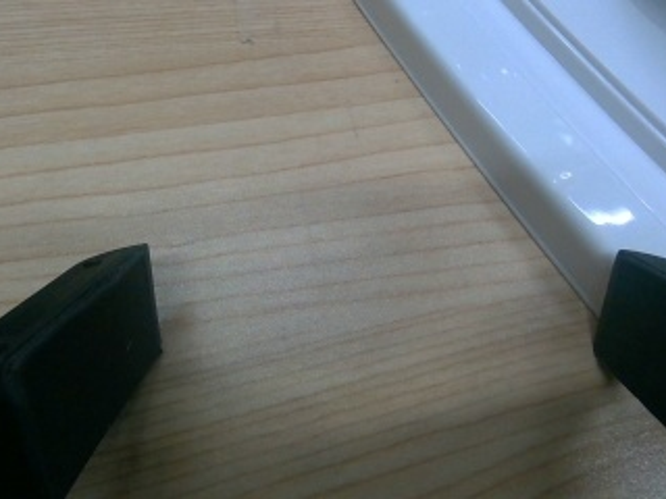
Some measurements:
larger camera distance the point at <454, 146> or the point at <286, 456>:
The point at <454, 146>.
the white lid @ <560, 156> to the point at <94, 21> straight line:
0.141 metres.
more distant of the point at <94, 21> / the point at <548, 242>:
The point at <94, 21>.
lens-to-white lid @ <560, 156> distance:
0.101 metres.
